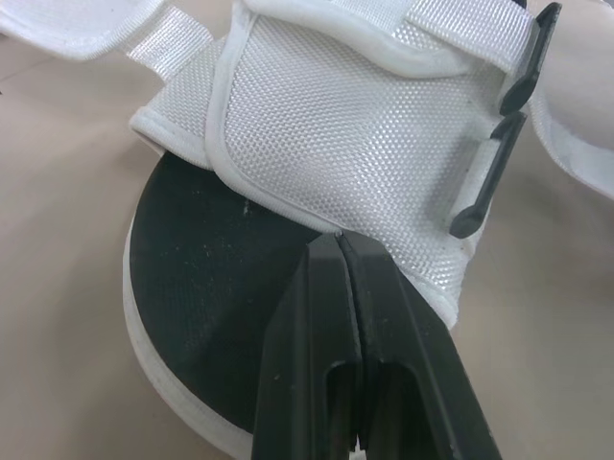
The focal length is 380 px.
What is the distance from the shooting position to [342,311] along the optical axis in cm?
6.0

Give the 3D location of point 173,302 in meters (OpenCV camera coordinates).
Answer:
(-0.034, 0.018, 0.093)

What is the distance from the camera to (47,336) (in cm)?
9.3

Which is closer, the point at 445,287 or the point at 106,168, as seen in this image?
the point at 445,287

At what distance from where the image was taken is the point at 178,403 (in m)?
0.087

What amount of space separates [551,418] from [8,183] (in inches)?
6.82

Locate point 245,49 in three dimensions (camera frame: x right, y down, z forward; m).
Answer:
(-0.018, -0.052, 0.107)

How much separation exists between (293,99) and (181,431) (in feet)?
0.280

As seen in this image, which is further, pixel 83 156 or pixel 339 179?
pixel 83 156

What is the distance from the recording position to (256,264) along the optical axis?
10.0cm

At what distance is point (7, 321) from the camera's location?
0.308ft

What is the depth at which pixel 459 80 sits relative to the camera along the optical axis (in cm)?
10.3

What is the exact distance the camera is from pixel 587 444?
9.1 centimetres

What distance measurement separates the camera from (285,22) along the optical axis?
104 millimetres

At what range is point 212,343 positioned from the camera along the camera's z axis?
89 millimetres

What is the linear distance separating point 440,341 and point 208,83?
0.302 ft

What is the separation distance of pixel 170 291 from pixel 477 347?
0.083m

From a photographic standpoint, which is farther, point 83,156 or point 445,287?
point 83,156

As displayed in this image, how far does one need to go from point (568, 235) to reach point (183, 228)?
13.7 centimetres

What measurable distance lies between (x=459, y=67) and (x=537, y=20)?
0.026 m

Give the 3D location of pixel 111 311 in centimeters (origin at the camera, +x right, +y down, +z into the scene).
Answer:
(-5.2, 2.1, 9.8)
